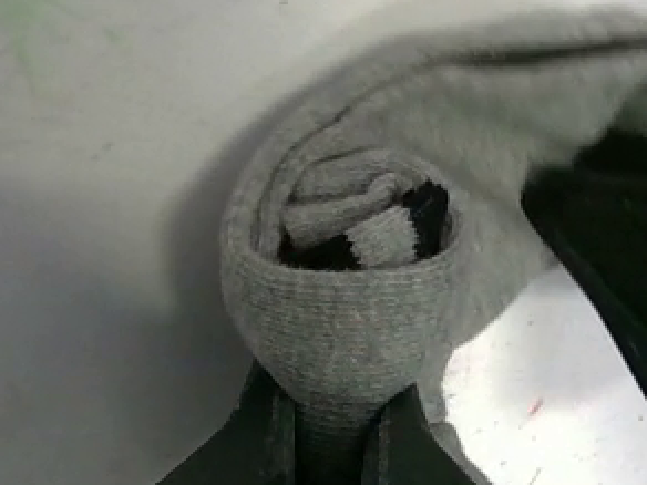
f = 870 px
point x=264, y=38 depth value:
6 in
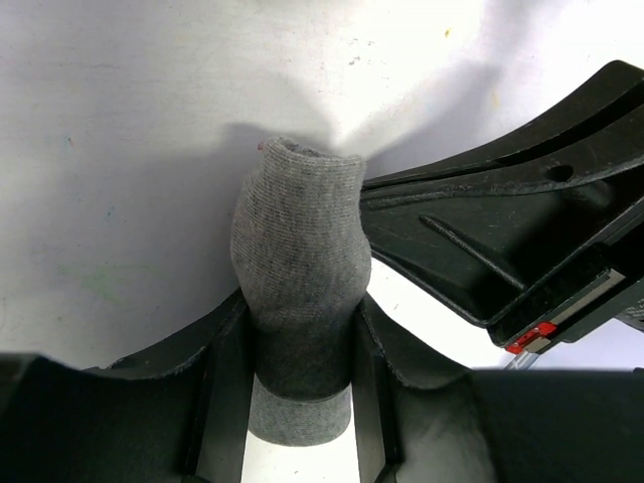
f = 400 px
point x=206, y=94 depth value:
4 in
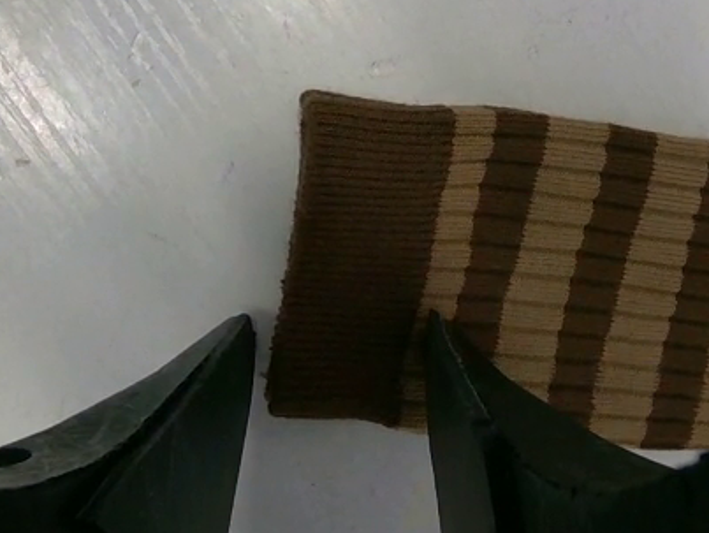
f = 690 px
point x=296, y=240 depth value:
6 in
